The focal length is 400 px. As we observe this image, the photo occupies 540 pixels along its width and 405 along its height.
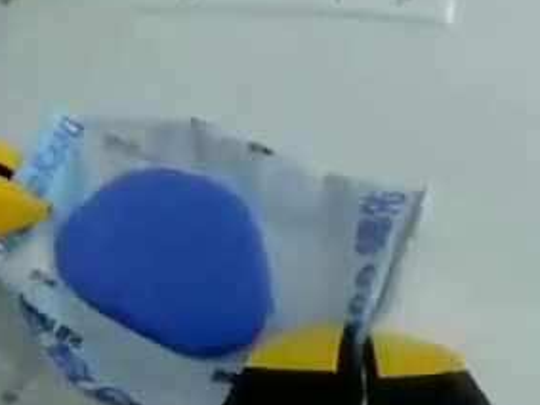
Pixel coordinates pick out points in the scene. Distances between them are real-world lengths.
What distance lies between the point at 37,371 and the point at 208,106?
0.575 feet

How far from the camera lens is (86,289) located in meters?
0.17

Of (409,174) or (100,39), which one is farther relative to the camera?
(100,39)

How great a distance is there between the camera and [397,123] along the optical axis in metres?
0.19

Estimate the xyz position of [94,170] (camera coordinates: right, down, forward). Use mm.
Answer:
(-96, -14, 205)

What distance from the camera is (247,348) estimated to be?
141 mm

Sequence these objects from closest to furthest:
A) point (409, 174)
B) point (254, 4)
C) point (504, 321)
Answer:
point (504, 321), point (409, 174), point (254, 4)

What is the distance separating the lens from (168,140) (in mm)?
201

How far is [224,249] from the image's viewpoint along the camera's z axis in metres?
0.16

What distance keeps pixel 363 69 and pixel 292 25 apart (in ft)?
0.25

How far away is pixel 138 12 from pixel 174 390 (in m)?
0.34

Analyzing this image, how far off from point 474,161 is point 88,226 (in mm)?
185

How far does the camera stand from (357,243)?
0.15 meters

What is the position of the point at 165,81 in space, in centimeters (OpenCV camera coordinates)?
(-7.4, -8.0, 26.4)

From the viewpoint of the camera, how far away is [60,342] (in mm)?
157

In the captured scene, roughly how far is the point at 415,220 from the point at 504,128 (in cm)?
8.2

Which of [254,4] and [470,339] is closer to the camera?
[470,339]

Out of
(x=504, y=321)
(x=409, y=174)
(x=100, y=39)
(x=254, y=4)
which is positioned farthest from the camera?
(x=100, y=39)

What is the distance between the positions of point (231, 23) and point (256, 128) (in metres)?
0.13

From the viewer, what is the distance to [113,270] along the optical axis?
0.17 m

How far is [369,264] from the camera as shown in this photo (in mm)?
142

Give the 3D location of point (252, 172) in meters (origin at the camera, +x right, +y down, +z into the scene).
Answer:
(-0.008, -0.013, 0.179)

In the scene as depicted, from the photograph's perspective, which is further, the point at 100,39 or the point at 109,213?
the point at 100,39
